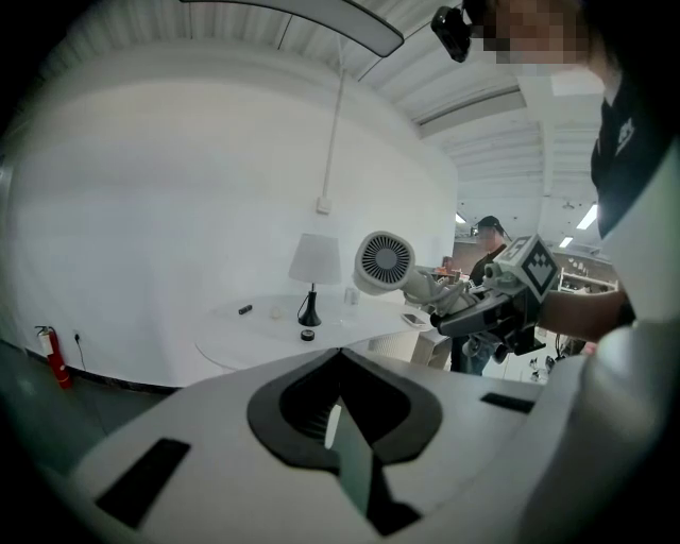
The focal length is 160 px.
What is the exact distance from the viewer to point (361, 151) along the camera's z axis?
1074 millimetres

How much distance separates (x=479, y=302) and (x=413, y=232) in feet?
4.947

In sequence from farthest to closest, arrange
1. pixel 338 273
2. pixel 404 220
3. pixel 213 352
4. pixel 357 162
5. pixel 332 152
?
pixel 404 220 > pixel 357 162 > pixel 332 152 > pixel 338 273 > pixel 213 352

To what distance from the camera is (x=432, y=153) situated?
157.1 centimetres

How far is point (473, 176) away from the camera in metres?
2.137

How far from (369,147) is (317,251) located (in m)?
1.127

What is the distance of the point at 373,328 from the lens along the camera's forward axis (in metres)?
0.694

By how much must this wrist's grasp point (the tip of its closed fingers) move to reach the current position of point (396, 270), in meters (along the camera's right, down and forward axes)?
(0.058, -0.055, 0.069)

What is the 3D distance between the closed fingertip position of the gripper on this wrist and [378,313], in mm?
839

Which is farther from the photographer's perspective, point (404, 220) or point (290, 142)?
point (404, 220)

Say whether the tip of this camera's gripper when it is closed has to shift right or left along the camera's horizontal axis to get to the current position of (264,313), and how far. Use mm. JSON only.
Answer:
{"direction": "left", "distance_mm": 356}

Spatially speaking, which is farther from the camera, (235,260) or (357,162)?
(357,162)

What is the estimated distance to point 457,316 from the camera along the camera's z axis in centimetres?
18.0

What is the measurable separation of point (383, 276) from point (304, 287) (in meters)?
0.897

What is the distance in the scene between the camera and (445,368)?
5.296 feet

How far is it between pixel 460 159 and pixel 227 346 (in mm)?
3324

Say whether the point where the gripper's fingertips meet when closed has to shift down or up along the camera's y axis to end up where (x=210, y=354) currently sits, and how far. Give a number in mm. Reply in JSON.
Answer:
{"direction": "down", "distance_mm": 181}

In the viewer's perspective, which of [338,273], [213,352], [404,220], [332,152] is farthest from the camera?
[404,220]

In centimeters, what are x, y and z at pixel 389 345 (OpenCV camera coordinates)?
(26.2, 39.3, 78.6)

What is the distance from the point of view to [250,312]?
0.663 metres

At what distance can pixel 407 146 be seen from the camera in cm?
132.1

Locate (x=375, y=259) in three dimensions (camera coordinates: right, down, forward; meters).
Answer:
(0.041, -0.014, 0.181)

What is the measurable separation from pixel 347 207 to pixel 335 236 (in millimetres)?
233

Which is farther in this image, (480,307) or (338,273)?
(338,273)

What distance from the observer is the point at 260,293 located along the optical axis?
89.3 centimetres

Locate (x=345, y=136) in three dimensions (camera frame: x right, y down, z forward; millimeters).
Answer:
(44, -1015, 988)

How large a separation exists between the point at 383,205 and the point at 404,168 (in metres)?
0.522
